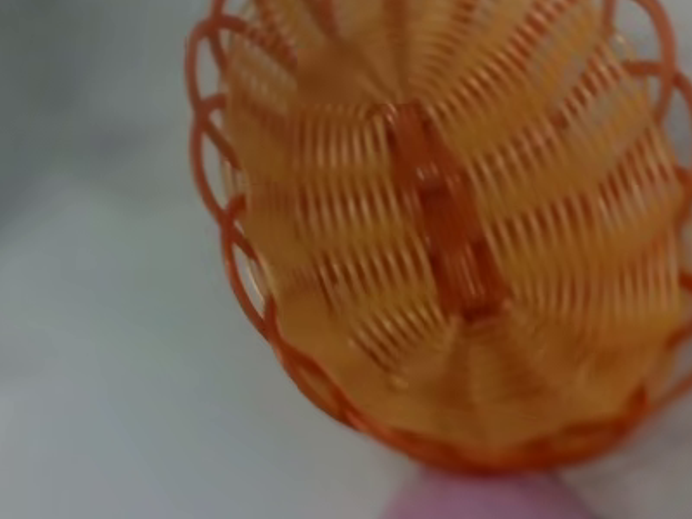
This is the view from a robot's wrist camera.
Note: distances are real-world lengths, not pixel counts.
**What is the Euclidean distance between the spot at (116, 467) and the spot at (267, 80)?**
Roughly 4.6 in.

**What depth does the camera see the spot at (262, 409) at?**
11.1 in or so.

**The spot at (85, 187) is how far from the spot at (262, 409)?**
Close to 3.6 in.

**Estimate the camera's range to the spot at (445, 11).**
I'd say 12.1 in.

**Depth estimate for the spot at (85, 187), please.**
12.5 in from the camera.

